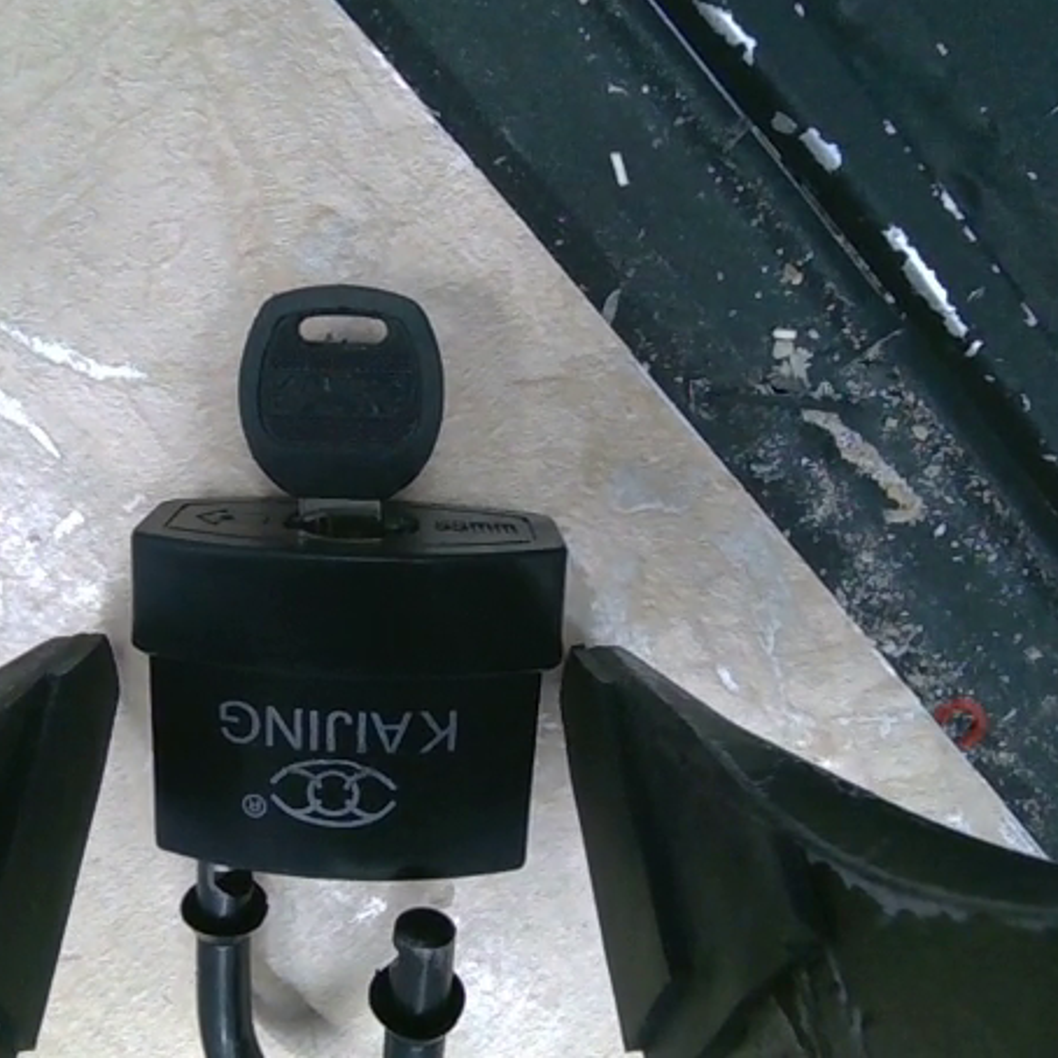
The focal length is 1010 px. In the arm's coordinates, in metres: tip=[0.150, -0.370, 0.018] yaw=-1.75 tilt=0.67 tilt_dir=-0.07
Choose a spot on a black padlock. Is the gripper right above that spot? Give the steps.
Black padlock: pixel (343, 621)
Where the gripper would land: (339, 669)
Gap right in the image ≈ 0.003 m
Gap up in the image ≈ 0.014 m
Image right, in the arm's axes = (cos(yaw), sin(yaw)) = (cos(-1.75), sin(-1.75)) = (-0.178, -0.984)
Image up, in the arm's axes = (-sin(yaw), cos(yaw)) = (0.984, -0.178)
Move = gap right * image right + gap up * image up = 0.003 * (-0.178, -0.984) + 0.014 * (0.984, -0.178) = (0.013, -0.005) m
New position = tip + move = (0.150, -0.370) + (0.013, -0.005) = (0.163, -0.375) m
Length of the move = sqrt(0.013^2 + (-0.005)^2) = 0.014 m
Lined up (within 0.02 m)? 0.014 < 0.02, so yes
